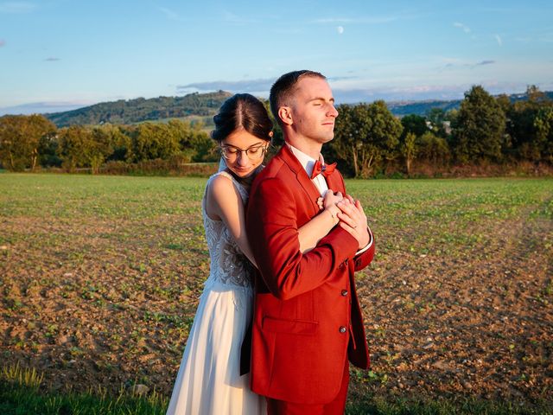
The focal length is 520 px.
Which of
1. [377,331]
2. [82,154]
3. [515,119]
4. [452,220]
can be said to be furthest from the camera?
[82,154]

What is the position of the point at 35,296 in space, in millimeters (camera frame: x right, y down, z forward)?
(-4112, 1514, 8836)

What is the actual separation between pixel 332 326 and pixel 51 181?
176 ft

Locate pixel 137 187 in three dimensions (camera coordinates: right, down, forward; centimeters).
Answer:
(-1128, -165, 4206)

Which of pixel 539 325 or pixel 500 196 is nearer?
pixel 539 325

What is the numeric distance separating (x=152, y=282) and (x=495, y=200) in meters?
21.1

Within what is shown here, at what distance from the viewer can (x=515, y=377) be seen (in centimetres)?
560

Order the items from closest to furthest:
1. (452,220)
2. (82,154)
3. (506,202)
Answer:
(452,220), (506,202), (82,154)

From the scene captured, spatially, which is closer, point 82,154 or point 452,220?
point 452,220

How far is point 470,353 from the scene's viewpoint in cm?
628

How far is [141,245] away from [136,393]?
9208 millimetres

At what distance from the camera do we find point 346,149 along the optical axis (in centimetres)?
5797

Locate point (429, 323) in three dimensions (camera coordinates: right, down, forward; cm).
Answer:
(219, 166, 738)

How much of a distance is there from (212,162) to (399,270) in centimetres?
6132

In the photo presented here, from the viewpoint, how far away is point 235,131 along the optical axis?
2631mm

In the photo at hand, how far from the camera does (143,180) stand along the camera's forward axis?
5628cm

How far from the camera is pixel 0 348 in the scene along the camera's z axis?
6402mm

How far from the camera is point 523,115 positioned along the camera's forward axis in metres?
56.8

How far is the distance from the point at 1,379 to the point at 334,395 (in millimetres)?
4196

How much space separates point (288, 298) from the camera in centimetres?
223

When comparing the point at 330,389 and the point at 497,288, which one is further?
the point at 497,288

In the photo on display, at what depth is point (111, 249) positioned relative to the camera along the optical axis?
1362cm

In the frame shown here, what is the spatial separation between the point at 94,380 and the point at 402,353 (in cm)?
358
